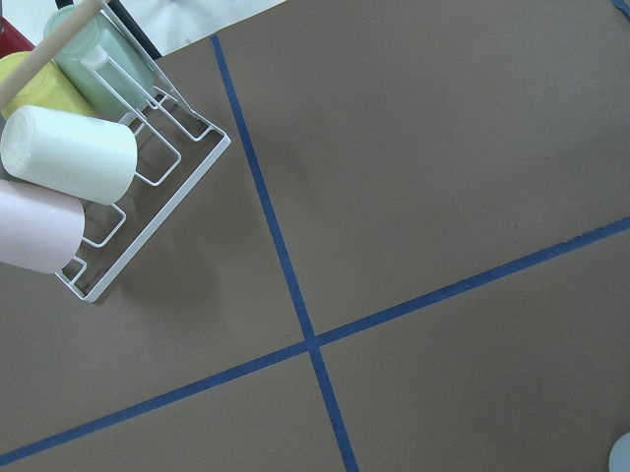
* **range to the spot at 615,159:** 40.2 cm
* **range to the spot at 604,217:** 38.8 cm
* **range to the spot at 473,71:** 46.3 cm
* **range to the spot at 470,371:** 37.2 cm
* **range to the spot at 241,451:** 39.1 cm
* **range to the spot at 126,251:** 46.8 cm
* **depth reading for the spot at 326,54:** 51.2 cm
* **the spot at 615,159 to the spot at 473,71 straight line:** 15.7 cm
